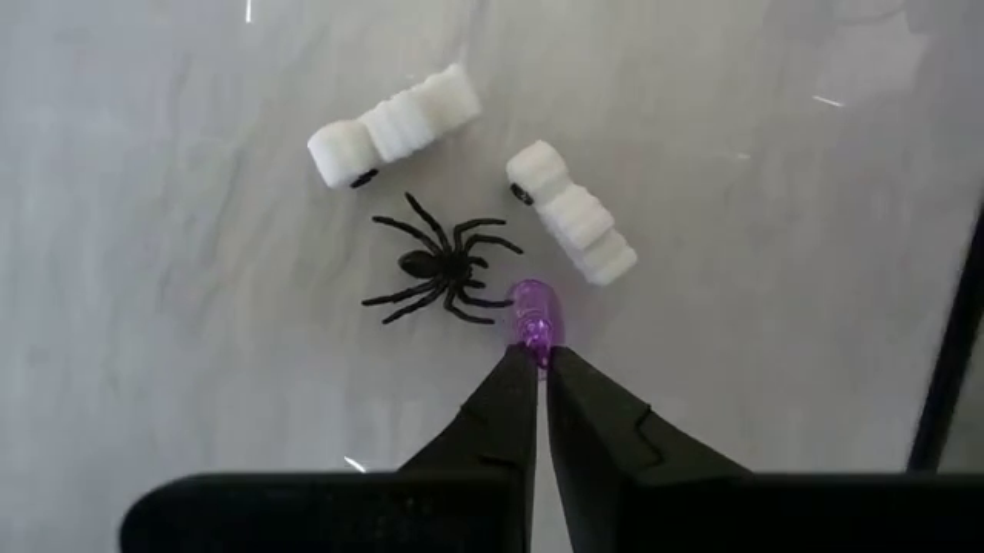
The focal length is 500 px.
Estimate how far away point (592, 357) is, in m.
0.128
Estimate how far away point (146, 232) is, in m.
0.099
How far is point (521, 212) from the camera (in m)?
0.116
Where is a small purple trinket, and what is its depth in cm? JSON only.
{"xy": [534, 312], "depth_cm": 11.7}
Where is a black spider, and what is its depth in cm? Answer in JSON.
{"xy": [442, 263], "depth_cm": 11.2}
